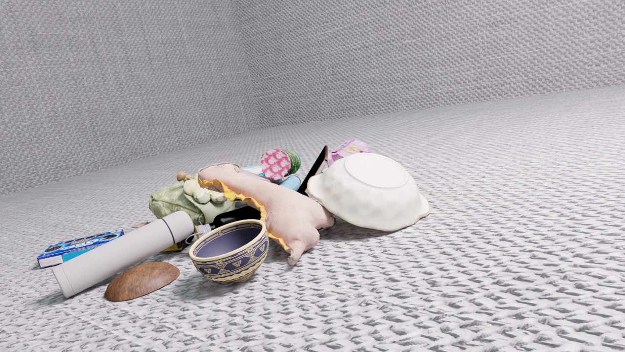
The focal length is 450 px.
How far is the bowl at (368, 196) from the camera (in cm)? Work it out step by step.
Edges: (309, 194), (423, 195)
Actual size across the line of sight ≈ 19.5 cm
Size in pixels = √((423 - 309)² + (195 - 194)²) = 114 px
Distance = focal length × actual size / size in pixels = 450 × 19.5 / 114 = 77.0 cm
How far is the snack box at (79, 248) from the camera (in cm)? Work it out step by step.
Edges: (37, 260), (123, 231)
Actual size across the line of sight ≈ 18.8 cm
Size in pixels = √((123 - 37)² + (260 - 231)²) = 91 px
Distance = focal length × actual size / size in pixels = 450 × 18.8 / 91 = 93.0 cm
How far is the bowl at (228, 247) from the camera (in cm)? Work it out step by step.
Edges: (188, 251), (267, 251)
Actual size across the line of sight ≈ 11.3 cm
Size in pixels = 267 - 188 = 79 px
Distance = focal length × actual size / size in pixels = 450 × 11.3 / 79 = 64.4 cm
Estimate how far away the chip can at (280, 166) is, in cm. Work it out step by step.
Edges: (260, 164), (300, 164)
Actual size across the line of sight ≈ 10.2 cm
Size in pixels = 300 - 260 = 40 px
Distance = focal length × actual size / size in pixels = 450 × 10.2 / 40 = 114.8 cm
